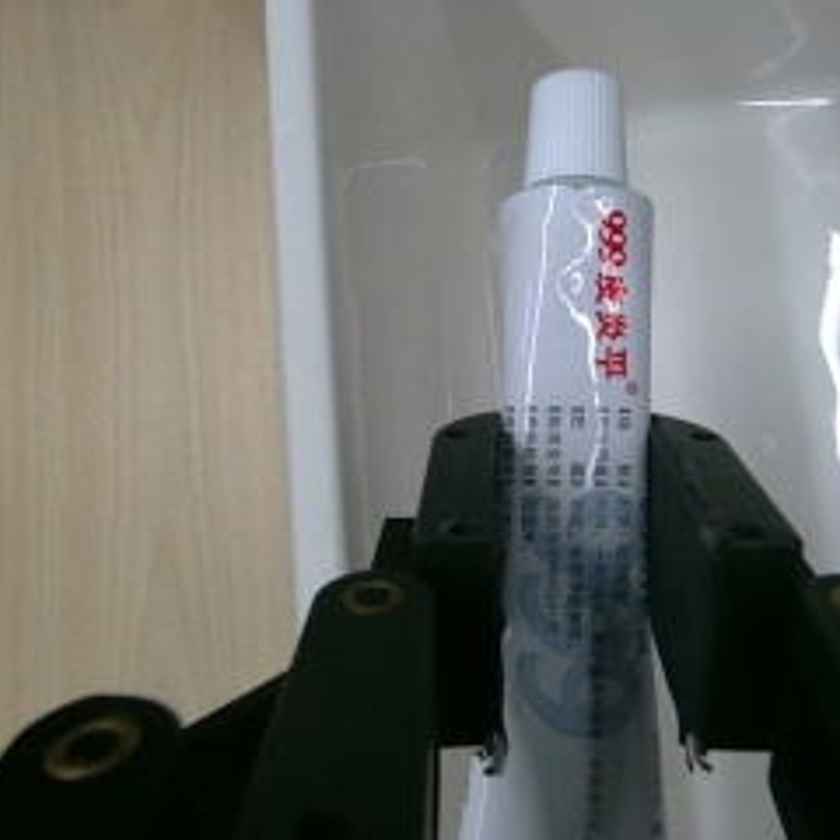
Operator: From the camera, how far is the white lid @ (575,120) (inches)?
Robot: 4.4 in
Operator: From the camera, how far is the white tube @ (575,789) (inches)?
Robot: 3.5 in
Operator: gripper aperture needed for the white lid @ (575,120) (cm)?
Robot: 1.4 cm
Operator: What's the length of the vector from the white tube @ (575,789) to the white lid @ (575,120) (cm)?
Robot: 9.1 cm
